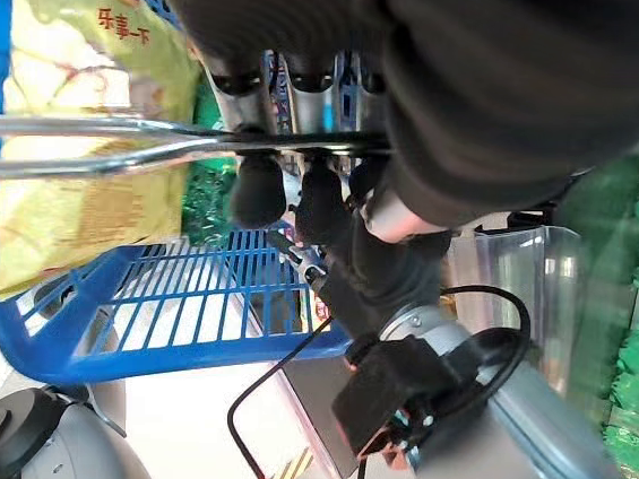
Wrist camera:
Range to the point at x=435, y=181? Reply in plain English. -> The point at x=435, y=181 sits about 6.9 centimetres away.
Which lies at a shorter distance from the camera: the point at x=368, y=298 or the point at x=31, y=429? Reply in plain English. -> The point at x=368, y=298 is in front.
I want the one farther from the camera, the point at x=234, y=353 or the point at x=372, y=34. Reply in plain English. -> That would be the point at x=234, y=353.
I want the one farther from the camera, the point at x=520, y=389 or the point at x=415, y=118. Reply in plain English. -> The point at x=520, y=389 is further away.
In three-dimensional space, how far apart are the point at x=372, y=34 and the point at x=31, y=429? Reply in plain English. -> About 34.4 centimetres apart.
